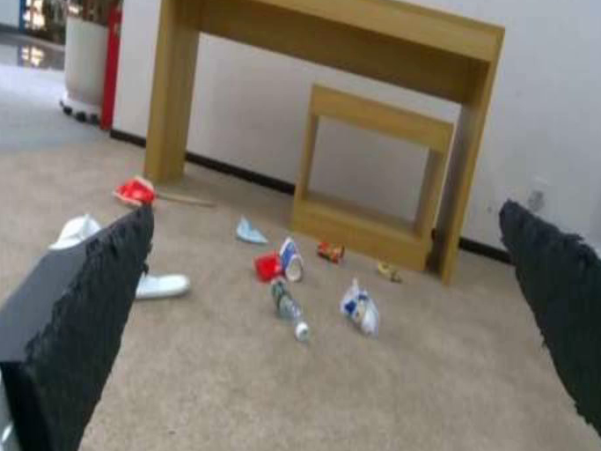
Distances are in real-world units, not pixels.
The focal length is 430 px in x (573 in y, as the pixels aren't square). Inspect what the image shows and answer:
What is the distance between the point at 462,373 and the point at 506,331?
411mm

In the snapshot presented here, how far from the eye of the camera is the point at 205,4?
6.522 feet

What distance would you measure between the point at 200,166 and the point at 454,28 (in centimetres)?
140.8

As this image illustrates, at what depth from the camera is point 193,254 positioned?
1.333 metres

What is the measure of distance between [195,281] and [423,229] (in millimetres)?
961

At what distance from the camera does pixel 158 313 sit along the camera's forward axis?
98.8 centimetres

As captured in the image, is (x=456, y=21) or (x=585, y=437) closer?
(x=585, y=437)

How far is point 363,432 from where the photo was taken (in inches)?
32.16

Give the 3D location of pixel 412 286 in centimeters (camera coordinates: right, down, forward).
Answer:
(40.2, 16.7, 154.7)

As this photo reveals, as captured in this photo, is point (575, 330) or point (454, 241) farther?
point (454, 241)

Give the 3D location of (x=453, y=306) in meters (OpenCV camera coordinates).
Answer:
(0.528, 0.212, 1.480)

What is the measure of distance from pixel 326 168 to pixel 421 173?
49.5 centimetres

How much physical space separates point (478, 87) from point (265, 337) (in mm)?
1156

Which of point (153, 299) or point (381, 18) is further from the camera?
point (381, 18)

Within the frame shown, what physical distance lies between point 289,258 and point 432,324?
46.6 centimetres

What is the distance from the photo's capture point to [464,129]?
1.756m

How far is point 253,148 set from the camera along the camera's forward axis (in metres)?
2.331

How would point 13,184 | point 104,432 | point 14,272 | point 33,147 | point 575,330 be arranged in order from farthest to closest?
point 33,147 > point 13,184 > point 14,272 > point 104,432 > point 575,330

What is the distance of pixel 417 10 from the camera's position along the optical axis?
1569 mm

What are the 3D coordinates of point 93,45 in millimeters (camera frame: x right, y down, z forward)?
(-1249, -814, 2530)

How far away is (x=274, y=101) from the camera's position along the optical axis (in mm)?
2284

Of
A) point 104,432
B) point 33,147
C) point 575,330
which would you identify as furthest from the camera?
point 33,147

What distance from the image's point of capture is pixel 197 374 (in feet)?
2.745
